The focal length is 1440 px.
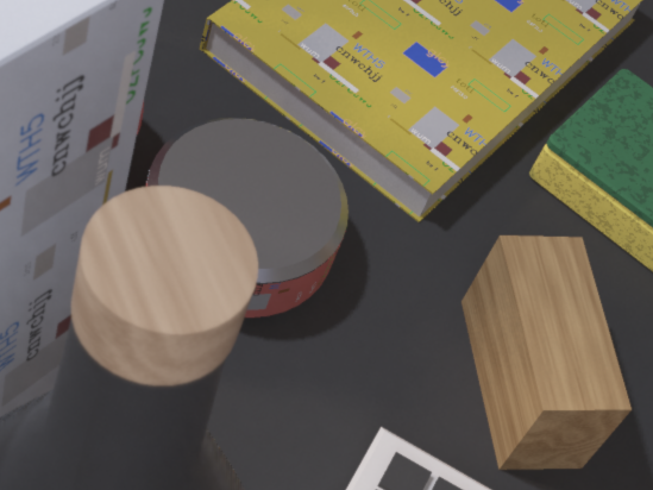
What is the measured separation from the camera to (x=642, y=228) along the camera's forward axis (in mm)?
653

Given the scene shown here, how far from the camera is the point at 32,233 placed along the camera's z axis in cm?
34.2

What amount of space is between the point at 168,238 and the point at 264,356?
351mm

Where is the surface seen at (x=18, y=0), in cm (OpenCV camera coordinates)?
(-6.2, -4.9, 28.9)

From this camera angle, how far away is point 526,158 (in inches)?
27.10

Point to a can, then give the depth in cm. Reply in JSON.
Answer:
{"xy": [265, 199], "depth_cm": 59.2}

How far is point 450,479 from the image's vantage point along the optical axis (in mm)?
562

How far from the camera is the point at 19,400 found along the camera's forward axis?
0.413m

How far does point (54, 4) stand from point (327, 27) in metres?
0.393

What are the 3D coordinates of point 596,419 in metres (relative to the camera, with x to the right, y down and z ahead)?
(0.104, 0.067, 0.559)

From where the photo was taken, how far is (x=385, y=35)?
68.2 centimetres

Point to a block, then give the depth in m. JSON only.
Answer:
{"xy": [544, 353], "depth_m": 0.561}

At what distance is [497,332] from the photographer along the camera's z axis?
1.937 feet

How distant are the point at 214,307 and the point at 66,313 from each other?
16.7 centimetres

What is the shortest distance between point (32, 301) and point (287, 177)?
0.243 m

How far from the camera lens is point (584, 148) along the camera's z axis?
66.1 cm
